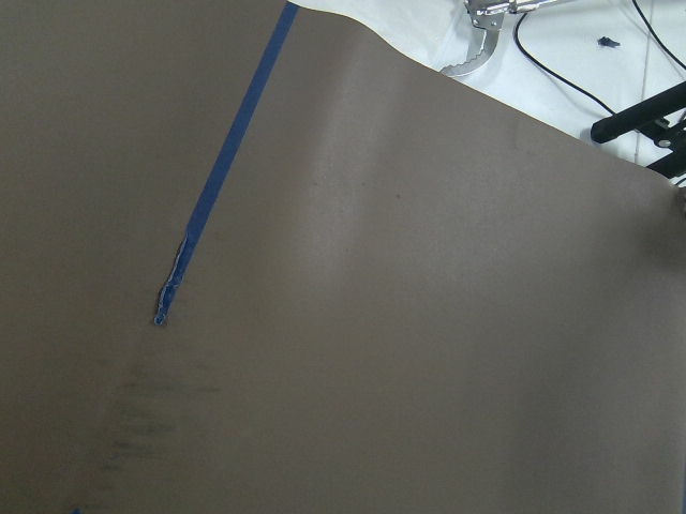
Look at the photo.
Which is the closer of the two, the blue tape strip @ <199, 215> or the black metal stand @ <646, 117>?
blue tape strip
